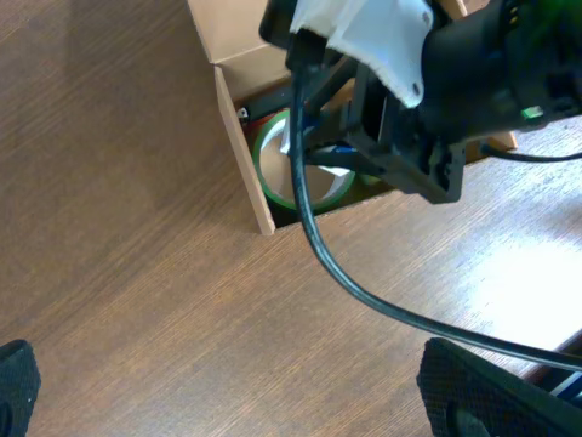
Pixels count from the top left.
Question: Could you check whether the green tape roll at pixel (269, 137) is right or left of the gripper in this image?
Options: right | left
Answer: right

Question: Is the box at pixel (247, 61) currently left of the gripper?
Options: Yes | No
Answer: No

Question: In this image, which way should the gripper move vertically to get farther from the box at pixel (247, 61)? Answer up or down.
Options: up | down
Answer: down

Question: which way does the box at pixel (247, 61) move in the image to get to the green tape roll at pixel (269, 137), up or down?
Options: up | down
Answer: down

